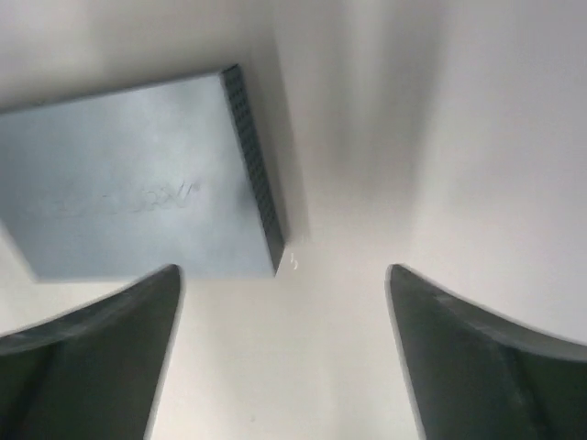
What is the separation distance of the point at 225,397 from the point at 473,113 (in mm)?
274

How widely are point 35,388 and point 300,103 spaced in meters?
0.14

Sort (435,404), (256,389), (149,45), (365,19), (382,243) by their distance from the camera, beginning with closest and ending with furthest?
(435,404) < (365,19) < (149,45) < (382,243) < (256,389)

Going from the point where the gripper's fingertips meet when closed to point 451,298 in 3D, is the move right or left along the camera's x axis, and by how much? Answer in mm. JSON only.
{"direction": "right", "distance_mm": 51}

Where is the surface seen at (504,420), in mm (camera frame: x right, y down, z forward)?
(42, 40, 71)

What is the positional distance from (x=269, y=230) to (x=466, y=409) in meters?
0.12

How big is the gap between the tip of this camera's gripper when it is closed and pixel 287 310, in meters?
0.09

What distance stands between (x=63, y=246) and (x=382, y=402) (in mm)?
237

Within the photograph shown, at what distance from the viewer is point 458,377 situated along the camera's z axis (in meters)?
0.09

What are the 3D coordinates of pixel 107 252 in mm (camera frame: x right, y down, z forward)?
(-104, 16, 200)

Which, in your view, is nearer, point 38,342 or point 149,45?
point 38,342

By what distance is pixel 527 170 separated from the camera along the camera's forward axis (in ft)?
0.52

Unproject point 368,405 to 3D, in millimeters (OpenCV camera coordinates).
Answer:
(56, 136, 266)

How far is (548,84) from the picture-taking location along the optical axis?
14.0cm

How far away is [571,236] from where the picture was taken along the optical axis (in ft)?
0.56

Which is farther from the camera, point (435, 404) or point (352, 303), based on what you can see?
point (352, 303)

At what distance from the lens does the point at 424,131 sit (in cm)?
15.9

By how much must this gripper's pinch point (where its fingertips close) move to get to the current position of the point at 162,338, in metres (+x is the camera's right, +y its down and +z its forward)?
(-0.043, 0.021, -0.022)

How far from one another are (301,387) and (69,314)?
213 millimetres

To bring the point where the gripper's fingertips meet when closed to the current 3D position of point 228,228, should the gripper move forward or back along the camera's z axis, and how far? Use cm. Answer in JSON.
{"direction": "forward", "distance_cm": 2.8}

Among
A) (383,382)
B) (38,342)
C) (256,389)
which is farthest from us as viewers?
(256,389)

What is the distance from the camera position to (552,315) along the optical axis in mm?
195

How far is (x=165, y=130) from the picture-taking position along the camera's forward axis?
15.7 centimetres

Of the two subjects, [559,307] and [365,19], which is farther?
[559,307]

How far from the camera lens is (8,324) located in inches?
11.87

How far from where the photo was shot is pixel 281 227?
7.81 inches

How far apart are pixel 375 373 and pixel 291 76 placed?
7.81 inches
